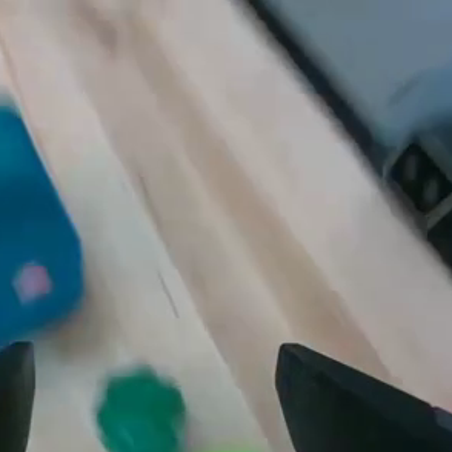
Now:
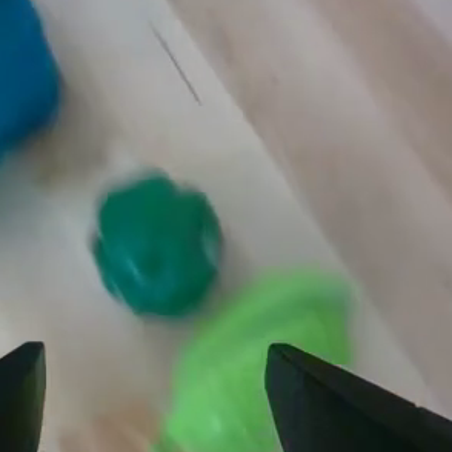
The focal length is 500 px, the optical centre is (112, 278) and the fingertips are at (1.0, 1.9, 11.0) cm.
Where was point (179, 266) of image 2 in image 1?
[153, 437]
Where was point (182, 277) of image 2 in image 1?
[159, 447]
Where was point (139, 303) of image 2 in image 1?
out of view
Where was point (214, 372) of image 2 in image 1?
out of view
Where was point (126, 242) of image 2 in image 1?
[121, 415]
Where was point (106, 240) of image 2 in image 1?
[106, 412]
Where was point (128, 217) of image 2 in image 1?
[126, 401]
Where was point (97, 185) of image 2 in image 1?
[101, 369]
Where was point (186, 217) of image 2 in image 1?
[165, 405]
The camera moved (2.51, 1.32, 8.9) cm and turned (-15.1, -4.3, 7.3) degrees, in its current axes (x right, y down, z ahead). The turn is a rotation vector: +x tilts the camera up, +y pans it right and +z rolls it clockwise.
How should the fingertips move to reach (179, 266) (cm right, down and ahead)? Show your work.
Match in image 1: (153, 437)
Lens distortion: small, but the parallax is too slight for a reliable depth
Estimated depth: about 18.0 cm
Right of the camera = (x - centre x) * depth / focal length = (179 - 112) * 18.0 / 500 = 2.4 cm
Down from the camera = (y - centre y) * depth / focal length = (266 - 278) * 18.0 / 500 = -0.4 cm
Offset = (right, down, depth) - fingertips = (2.4, -0.4, 18.0) - (1.0, 1.9, 11.0) = (1.4, -2.3, 7.0) cm
Would the fingertips close on that exact spot? no
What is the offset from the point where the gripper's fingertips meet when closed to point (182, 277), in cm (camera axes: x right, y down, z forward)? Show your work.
Match in image 1: (159, 447)
Lens distortion: small
Without the rotation = (159, 447) rotated by (15.1, 4.3, -7.3) degrees = (206, 301)
Disparity in x = 206 - 182 = 24 px
Pixels from centre = 206 - 112 = 94 px
Depth = (focal length * move right - pixels from centre * move ahead) / disparity = (500 * 2.51 - 94 * 8.9) / 24 = (1255 - 836.6) / 24 = 418.4 / 24 = 17.4 cm
Right of the camera = (x - centre x) * depth / focal length = (182 - 112) * 17.4 / 500 = 2.4 cm
Down from the camera = (y - centre y) * depth / focal length = (277 - 278) * 17.4 / 500 = 0.0 cm
Offset = (right, down, depth) - fingertips = (2.4, 0.0, 17.4) - (1.0, 1.9, 11.0) = (1.4, -1.9, 6.4) cm
Would the fingertips close on that exact spot? no
